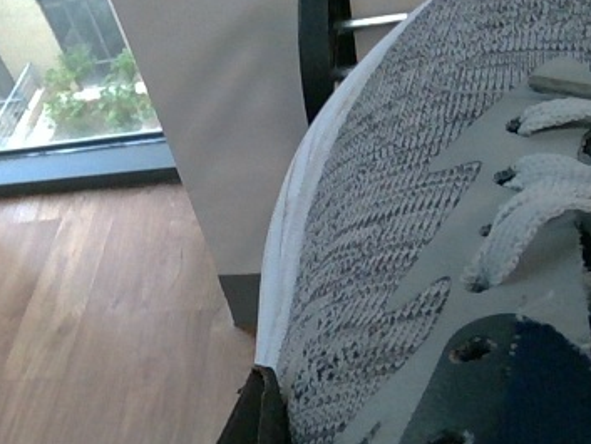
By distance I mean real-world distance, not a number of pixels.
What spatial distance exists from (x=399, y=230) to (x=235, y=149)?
604mm

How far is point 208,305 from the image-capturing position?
3.500 feet

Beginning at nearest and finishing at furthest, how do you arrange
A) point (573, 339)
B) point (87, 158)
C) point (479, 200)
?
point (573, 339) → point (479, 200) → point (87, 158)

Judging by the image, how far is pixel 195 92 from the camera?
63.6 centimetres

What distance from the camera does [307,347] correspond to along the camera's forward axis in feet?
0.30

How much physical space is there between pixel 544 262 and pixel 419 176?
0.097 feet

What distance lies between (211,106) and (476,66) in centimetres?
54.9

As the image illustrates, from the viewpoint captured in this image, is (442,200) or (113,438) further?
(113,438)

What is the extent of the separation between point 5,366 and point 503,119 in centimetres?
109.9

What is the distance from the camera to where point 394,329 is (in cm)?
8.3

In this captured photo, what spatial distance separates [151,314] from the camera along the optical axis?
1.07 metres

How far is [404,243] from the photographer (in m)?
0.09

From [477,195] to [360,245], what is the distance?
1.8 cm

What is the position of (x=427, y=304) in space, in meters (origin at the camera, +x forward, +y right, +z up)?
(0.083, 0.016, -0.010)

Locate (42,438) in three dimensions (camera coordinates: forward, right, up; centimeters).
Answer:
(94.0, -37.2, -31.9)

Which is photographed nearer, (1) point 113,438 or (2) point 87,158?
(1) point 113,438

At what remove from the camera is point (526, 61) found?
0.372ft

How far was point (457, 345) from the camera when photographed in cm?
7.1

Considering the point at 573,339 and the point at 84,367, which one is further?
the point at 84,367

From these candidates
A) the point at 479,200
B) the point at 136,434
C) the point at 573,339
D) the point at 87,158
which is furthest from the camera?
the point at 87,158

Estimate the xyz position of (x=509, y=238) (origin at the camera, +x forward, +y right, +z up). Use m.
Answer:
(0.078, 0.024, -0.002)

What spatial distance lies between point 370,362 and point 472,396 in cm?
1.8

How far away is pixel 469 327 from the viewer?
7.3cm
